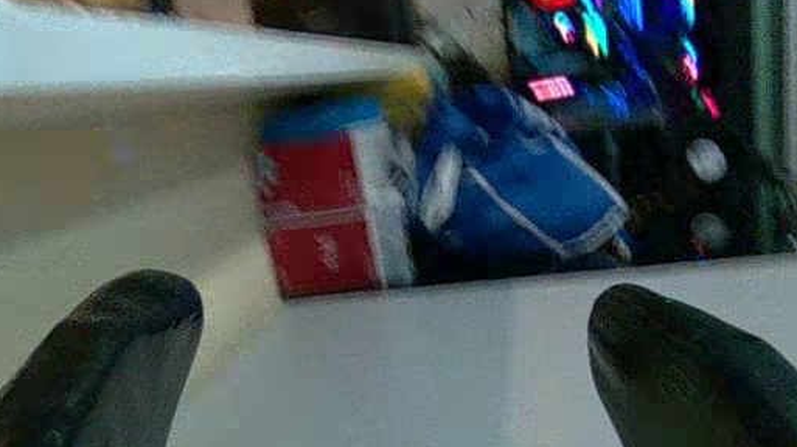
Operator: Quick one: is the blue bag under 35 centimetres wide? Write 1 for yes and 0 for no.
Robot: 1
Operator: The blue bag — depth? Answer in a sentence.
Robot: The camera's distance to the blue bag comes out to 84.8 centimetres.
